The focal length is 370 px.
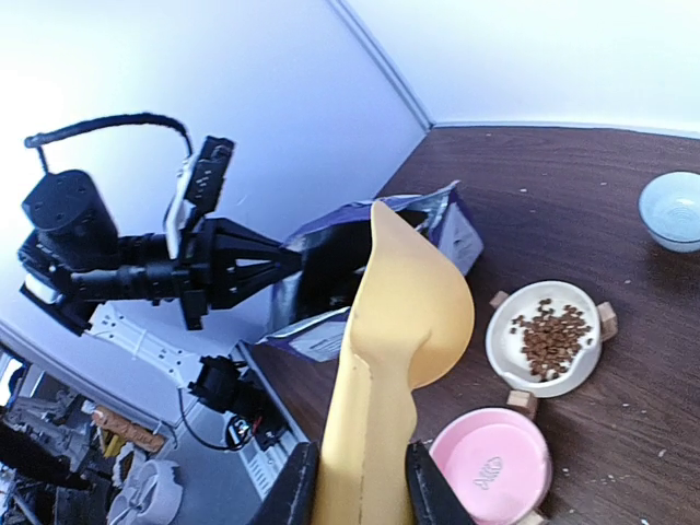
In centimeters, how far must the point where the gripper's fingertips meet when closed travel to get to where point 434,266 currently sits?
7.0

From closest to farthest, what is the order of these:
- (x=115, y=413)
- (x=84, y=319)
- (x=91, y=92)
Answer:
(x=84, y=319) < (x=91, y=92) < (x=115, y=413)

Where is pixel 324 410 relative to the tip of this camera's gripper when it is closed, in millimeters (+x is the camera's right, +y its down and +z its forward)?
(-51, 180, 453)

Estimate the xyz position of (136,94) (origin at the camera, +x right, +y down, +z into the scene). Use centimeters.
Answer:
(-41.7, -31.4, 57.3)

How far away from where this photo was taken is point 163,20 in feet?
1.814

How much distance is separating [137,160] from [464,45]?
0.678 meters

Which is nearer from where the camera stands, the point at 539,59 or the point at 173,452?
the point at 539,59

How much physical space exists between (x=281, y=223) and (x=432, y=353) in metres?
0.730

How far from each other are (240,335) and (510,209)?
2.074 ft

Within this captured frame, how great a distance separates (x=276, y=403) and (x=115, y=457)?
0.622m

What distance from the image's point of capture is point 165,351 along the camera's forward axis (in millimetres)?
515

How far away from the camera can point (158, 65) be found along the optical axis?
57.9cm

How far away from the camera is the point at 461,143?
0.769 meters

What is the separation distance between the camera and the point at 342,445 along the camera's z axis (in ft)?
0.256

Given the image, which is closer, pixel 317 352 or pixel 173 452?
pixel 317 352

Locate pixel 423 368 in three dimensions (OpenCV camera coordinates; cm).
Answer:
(2.2, 3.4, 11.4)

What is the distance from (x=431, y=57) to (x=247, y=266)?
65.9cm

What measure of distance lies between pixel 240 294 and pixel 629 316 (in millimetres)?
413

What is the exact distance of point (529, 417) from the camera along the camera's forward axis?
1.129 feet

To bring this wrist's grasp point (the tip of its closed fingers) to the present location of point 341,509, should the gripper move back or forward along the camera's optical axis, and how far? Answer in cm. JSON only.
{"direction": "back", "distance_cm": 2.8}

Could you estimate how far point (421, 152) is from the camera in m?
0.844

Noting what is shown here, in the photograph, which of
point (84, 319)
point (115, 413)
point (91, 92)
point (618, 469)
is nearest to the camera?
point (618, 469)

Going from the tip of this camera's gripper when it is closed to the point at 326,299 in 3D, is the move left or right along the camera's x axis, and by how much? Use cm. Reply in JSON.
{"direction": "left", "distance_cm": 2.9}

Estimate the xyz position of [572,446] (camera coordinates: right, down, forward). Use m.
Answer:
(0.222, 0.191, 0.302)

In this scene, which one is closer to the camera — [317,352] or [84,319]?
[317,352]

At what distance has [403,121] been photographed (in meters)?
0.917

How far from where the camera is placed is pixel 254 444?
0.579m
